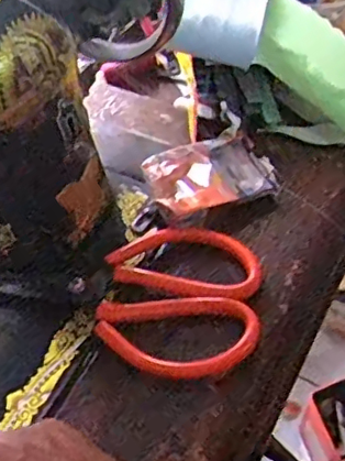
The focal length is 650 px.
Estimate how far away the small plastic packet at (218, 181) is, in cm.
47.1
